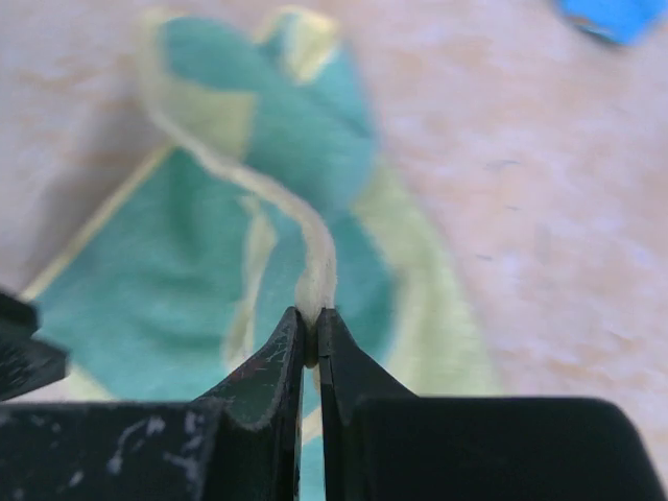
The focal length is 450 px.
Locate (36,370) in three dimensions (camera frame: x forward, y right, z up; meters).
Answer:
(0.165, -0.111, -0.045)

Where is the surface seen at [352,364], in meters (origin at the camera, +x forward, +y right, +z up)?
(0.094, 0.004, -0.024)

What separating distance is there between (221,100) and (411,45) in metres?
0.12

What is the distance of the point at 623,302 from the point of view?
11.49 inches

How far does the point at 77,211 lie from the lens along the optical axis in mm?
248

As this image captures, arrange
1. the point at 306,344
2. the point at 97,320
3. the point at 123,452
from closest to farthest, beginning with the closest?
the point at 123,452
the point at 306,344
the point at 97,320

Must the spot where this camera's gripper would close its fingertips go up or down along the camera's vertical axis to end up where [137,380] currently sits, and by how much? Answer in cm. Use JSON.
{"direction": "down", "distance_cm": 5.2}

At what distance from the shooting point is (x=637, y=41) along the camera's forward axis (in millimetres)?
292

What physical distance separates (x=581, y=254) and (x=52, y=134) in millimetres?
324

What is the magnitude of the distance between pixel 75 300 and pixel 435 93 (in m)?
0.24

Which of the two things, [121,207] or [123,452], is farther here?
[121,207]

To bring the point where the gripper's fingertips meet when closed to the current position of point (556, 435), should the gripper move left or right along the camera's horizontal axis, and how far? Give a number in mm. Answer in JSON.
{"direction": "right", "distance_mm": 22}

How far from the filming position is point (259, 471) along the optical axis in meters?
0.05

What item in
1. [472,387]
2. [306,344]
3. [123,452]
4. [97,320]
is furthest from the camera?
[472,387]

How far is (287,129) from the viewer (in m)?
0.26

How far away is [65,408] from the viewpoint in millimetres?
33

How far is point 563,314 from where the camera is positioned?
28.6cm

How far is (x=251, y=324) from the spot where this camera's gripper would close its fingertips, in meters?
0.12

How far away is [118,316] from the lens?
251 mm

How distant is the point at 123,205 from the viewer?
0.825ft

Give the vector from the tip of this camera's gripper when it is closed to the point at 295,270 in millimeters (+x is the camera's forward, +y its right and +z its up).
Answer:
(107, -16, 10)

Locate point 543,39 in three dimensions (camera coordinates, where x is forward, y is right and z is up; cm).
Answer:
(28.4, 13.1, 13.3)

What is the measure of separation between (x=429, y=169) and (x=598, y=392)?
0.18 m

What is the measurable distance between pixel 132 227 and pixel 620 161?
11.98 inches

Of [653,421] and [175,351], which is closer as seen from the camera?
[175,351]

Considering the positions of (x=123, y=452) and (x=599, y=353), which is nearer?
(x=123, y=452)

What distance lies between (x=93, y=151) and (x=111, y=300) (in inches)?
3.29
